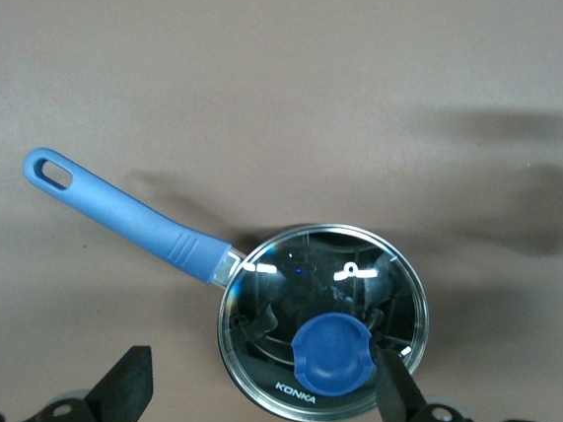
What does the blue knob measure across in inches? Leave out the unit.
2
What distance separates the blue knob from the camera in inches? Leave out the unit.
11
